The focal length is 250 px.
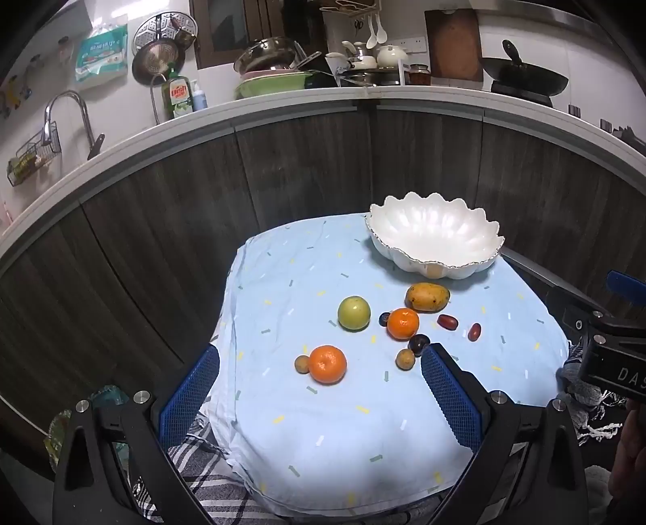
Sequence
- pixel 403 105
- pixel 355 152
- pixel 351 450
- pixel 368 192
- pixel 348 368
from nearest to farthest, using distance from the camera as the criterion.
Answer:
pixel 351 450 → pixel 348 368 → pixel 403 105 → pixel 355 152 → pixel 368 192

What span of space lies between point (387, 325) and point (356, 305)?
53 mm

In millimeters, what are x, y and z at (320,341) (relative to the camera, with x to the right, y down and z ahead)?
(1, 96, 346)

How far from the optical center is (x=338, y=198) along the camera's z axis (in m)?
0.780

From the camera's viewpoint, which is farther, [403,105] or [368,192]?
[368,192]

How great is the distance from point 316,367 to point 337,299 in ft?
0.490

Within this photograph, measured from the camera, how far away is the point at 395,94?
540 mm

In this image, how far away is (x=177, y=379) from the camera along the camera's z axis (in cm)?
7.1

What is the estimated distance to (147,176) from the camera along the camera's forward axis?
1.351 ft

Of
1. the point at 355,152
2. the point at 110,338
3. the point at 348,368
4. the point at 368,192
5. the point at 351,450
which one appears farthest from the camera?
the point at 368,192

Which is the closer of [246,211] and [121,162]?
[121,162]

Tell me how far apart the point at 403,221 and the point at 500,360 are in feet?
1.227

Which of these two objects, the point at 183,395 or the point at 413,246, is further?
the point at 413,246

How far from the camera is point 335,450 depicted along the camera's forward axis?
223mm

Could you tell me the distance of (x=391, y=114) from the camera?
612 millimetres

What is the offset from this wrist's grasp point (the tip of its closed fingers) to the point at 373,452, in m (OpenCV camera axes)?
(0.058, 0.158, 0.084)

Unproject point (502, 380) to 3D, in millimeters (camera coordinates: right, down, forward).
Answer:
(242, 141, 241)

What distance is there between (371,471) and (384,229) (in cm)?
44.9

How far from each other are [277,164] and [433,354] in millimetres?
620

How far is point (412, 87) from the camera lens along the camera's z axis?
0.487 m

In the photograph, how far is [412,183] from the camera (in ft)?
2.294

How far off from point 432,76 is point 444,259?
1015 millimetres

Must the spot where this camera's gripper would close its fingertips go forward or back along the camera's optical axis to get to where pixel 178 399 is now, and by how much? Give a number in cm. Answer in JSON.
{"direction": "back", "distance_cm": 6.6}

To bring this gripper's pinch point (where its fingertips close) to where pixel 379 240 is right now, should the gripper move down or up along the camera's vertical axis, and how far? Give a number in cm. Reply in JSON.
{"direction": "up", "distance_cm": 9.1}

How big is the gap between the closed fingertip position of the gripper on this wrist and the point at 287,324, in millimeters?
254

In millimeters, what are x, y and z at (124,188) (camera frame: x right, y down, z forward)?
(-419, -184, 387)

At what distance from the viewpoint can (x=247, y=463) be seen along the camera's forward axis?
0.207 m
